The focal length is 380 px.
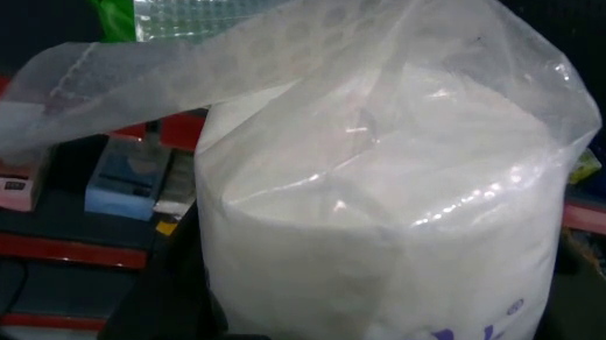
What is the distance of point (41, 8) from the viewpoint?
403 mm

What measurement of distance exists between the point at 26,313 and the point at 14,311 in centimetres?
2.4

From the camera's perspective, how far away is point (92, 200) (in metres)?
0.694

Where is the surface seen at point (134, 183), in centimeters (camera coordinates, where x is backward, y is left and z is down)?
(-71.6, 31.0, 2.5)

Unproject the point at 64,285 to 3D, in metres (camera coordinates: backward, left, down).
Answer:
(-0.957, 0.587, 0.288)

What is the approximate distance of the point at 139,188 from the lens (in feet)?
2.343

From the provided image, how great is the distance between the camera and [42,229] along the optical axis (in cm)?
67.1

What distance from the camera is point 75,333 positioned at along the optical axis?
3.149 feet

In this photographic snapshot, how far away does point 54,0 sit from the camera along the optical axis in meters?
0.414

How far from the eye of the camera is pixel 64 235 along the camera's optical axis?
67.6 cm

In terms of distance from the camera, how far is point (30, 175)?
674 millimetres

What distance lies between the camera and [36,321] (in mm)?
924

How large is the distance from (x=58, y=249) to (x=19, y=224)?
2.96 inches

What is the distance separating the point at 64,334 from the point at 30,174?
1.649 ft

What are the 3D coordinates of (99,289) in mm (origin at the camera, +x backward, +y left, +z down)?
(-974, 511, 302)
